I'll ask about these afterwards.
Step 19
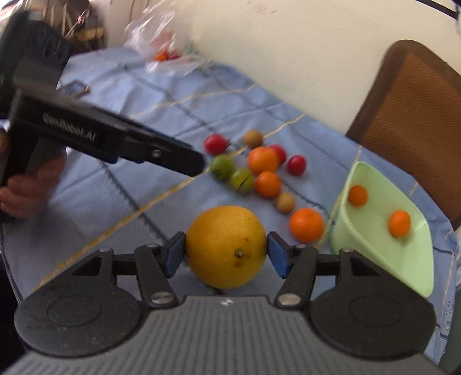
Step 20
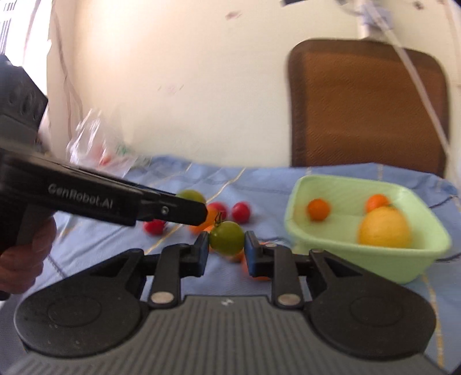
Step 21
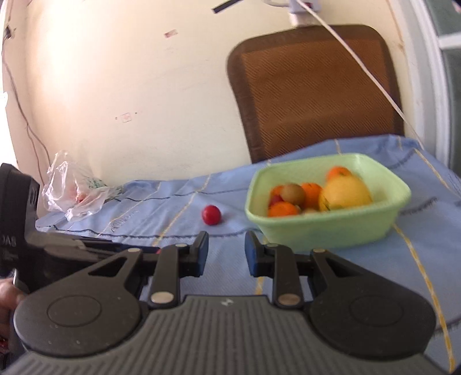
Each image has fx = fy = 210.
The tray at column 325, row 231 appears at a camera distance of seventeen centimetres.
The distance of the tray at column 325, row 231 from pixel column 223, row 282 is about eleven centimetres.
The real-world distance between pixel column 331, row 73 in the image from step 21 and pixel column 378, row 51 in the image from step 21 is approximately fourteen centimetres.
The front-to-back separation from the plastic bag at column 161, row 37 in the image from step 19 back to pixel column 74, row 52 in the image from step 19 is fifteen centimetres.
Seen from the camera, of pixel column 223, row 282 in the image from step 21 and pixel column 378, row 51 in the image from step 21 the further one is pixel column 378, row 51 in the image from step 21.
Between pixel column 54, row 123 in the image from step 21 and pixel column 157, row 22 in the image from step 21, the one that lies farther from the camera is pixel column 54, row 123 in the image from step 21.
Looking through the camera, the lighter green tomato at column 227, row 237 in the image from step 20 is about fourteen centimetres away.
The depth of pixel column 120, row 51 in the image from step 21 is forty-six centimetres.
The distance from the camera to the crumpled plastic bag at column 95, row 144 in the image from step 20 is forty-seven centimetres.
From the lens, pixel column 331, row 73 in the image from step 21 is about thirty-six centimetres away.
